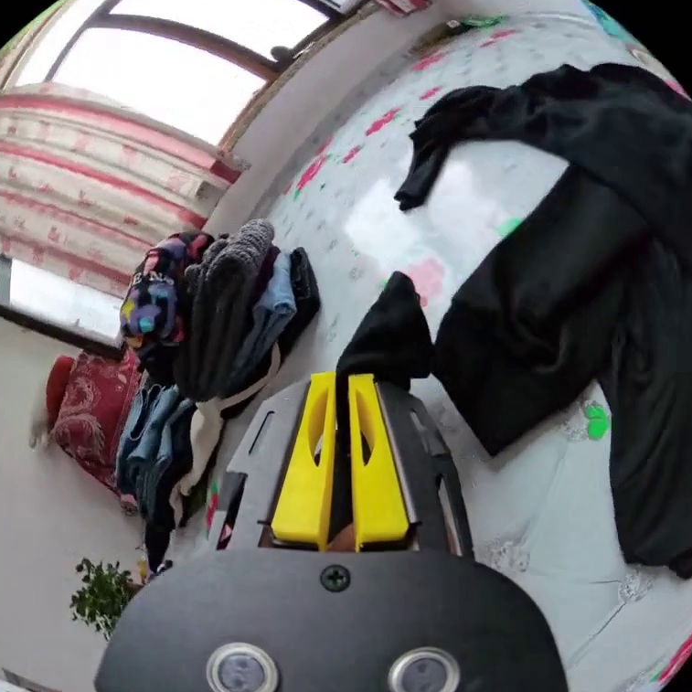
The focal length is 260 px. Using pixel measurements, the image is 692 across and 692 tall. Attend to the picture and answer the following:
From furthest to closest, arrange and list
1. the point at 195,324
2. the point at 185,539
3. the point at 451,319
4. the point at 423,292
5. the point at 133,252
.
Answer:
the point at 133,252, the point at 185,539, the point at 195,324, the point at 423,292, the point at 451,319

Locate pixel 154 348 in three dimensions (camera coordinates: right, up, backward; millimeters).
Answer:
(-398, 5, -443)

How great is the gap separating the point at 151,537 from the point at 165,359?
954 millimetres

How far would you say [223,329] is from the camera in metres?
0.452

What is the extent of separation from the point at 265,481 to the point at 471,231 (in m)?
0.363

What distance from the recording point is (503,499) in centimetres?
17.1

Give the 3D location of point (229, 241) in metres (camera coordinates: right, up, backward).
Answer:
(-0.225, 0.212, -0.458)

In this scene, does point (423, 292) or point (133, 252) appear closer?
point (423, 292)

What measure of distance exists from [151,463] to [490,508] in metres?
0.734

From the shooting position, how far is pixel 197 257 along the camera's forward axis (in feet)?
1.590

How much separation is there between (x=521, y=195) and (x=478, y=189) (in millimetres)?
72

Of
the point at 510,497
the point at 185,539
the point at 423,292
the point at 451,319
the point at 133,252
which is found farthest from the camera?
the point at 133,252

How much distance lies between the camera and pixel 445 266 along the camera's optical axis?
0.318m

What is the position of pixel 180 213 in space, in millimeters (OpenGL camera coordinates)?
(-879, 757, -1133)

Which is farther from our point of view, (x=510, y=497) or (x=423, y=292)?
(x=423, y=292)

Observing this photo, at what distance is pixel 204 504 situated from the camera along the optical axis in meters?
0.559

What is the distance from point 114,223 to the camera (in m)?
0.967

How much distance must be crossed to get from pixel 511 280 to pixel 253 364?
0.491m

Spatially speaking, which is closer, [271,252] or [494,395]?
[494,395]

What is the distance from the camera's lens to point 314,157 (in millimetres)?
1075

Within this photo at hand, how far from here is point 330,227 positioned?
60.4 cm

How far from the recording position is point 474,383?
21.6 cm

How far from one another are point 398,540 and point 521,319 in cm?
21.0
